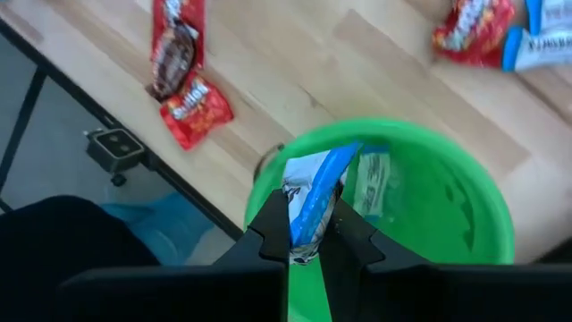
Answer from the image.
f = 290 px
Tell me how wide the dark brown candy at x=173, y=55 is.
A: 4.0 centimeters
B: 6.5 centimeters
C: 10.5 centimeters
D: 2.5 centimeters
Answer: A
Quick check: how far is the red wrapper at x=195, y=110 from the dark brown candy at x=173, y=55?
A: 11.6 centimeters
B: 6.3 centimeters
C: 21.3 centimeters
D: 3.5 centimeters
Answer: B
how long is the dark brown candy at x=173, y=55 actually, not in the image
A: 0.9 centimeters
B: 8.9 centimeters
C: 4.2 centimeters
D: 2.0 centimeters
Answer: B
